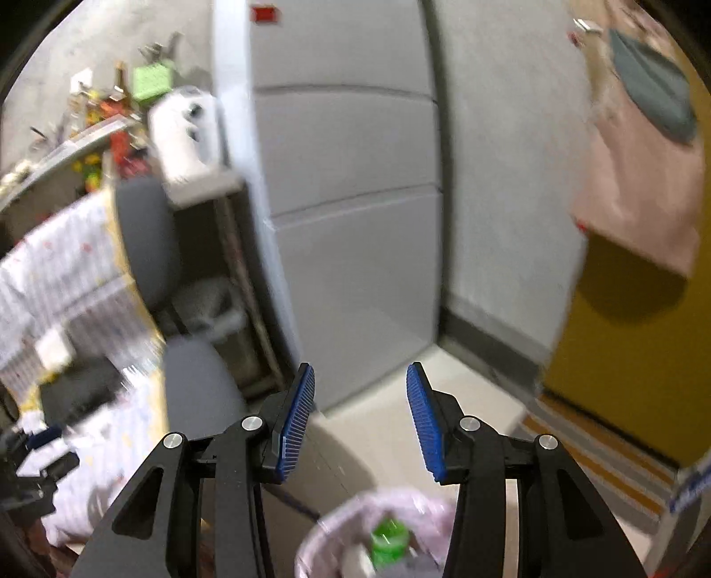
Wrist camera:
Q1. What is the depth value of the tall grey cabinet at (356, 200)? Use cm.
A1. 59.2 centimetres

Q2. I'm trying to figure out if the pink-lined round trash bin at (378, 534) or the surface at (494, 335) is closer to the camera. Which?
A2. The pink-lined round trash bin at (378, 534)

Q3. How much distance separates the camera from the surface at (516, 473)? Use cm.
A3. 6.1 centimetres

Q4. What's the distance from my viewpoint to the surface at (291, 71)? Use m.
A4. 0.378 metres

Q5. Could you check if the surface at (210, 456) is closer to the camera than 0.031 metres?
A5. No

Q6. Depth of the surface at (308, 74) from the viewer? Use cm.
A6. 39.8 centimetres

